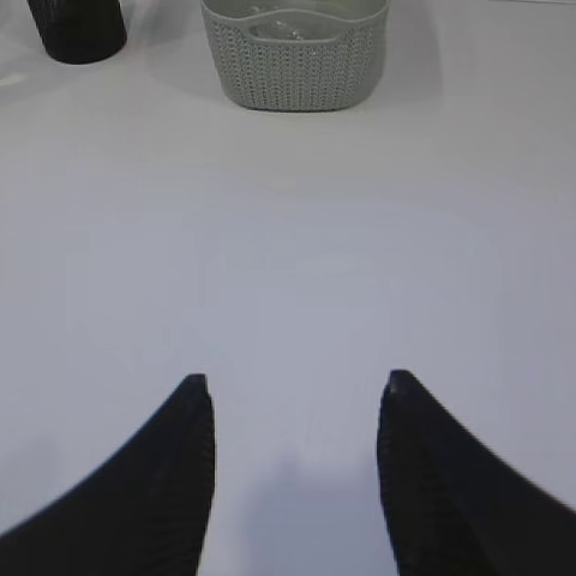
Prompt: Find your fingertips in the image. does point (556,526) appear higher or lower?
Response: lower

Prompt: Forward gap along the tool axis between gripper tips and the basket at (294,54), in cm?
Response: 38.4 cm

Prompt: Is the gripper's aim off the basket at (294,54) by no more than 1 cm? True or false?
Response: false

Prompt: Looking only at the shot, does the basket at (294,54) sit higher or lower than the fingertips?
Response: higher

